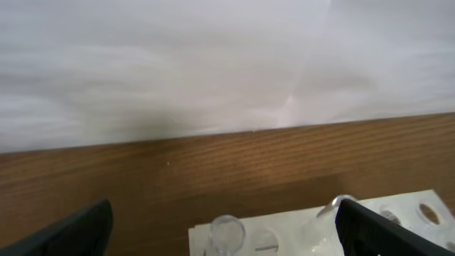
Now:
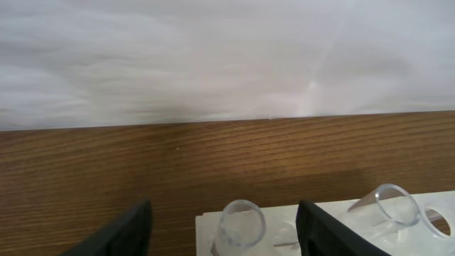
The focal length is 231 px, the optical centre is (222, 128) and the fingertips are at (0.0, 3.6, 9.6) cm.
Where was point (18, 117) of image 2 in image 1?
[14, 140]
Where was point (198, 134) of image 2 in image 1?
[187, 149]
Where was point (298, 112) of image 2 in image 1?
[279, 123]
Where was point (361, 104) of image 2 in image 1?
[334, 114]
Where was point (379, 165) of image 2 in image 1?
[352, 170]
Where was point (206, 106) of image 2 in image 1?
[193, 122]
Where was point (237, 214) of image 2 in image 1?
[223, 225]
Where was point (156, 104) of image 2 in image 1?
[147, 123]
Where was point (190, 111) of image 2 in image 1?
[178, 127]
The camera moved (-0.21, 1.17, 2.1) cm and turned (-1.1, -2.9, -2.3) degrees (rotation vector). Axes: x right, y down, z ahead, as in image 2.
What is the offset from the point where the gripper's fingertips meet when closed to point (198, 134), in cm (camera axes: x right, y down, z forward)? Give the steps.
In image 1: (187, 149)
Lens distortion: small
With the camera's turn undone = (187, 149) rotated by (1.1, 2.9, 2.3) degrees = (198, 143)
Shift in y = 143 - 134 = 9 px, too small to triangulate
Depth: about 27.0 cm
Right of the camera = (x - centre x) * depth / focal length = (198 - 222) * 27.0 / 231 = -2.8 cm
Down from the camera = (y - centre y) * depth / focal length = (134 - 128) * 27.0 / 231 = 0.7 cm
From the fingertips = (right, down, depth) - fingertips = (-2.8, 0.7, 27.0) - (0.0, 3.6, 9.6) = (-2.8, -2.9, 17.4) cm
If I closed now, would that point be between the fingertips? no
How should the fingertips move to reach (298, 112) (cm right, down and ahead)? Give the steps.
In image 1: (279, 123)
Lens distortion: small
With the camera's turn undone = (279, 123) rotated by (1.1, 2.9, 2.3) degrees = (292, 121)
Shift in y = 121 - 112 = 9 px, too small to triangulate
Depth: about 28.8 cm
Right of the camera: about 9.6 cm
Down from the camera: about -2.1 cm
From the fingertips = (right, down, depth) - fingertips = (9.6, -2.1, 28.8) - (0.0, 3.6, 9.6) = (9.6, -5.7, 19.2) cm
If I closed now, would that point be between the fingertips? no
